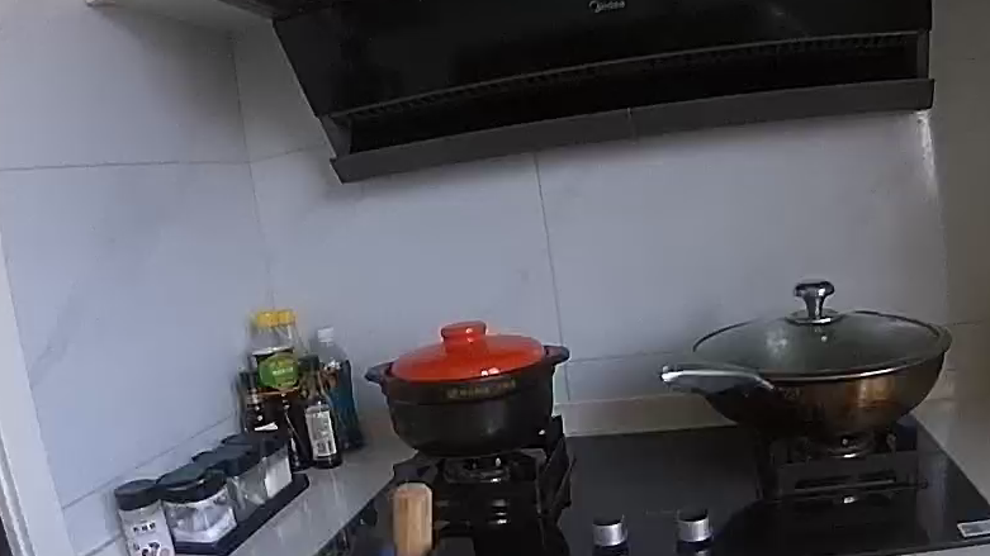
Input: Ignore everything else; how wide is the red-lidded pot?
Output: ~22.9 centimeters
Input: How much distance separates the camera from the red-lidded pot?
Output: ~88.7 centimeters
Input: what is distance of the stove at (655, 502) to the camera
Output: ~85.7 centimeters
